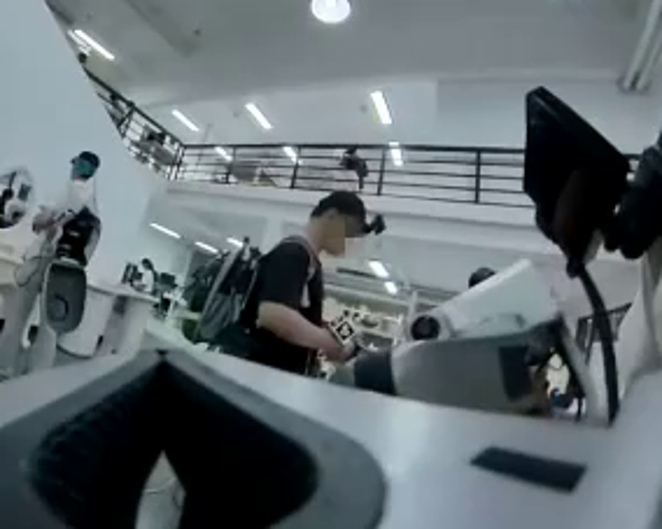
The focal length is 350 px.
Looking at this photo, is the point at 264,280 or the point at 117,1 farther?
the point at 117,1

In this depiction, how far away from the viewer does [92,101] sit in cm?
273.8

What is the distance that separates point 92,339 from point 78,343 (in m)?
0.151

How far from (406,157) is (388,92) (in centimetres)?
201.3

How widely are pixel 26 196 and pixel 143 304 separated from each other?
176.7cm

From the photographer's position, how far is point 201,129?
304.41 inches

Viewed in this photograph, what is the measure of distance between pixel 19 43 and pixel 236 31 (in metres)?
4.534

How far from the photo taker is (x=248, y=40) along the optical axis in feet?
18.429

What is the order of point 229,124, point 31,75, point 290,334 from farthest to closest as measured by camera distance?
point 229,124
point 31,75
point 290,334

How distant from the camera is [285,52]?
5514 millimetres

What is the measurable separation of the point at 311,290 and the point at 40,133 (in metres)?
2.869

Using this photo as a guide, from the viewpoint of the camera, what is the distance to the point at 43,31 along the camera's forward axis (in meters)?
1.974

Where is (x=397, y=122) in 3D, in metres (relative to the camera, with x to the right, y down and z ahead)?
(1.473, -2.756, 7.190)

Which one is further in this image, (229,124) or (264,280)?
(229,124)

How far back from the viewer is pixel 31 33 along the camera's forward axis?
6.131 feet

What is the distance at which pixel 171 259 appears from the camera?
667.9 centimetres

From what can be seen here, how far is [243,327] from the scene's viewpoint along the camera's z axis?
1331mm

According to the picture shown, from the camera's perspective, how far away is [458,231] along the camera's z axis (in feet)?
14.988

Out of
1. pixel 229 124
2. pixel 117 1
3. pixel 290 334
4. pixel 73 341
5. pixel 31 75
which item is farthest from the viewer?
pixel 229 124

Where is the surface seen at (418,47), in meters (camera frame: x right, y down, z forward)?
(1.555, -3.104, 5.049)

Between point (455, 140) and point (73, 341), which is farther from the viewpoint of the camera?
point (455, 140)

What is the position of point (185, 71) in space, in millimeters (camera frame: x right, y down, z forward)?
(-2739, -3997, 6117)

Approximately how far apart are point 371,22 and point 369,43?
335 mm
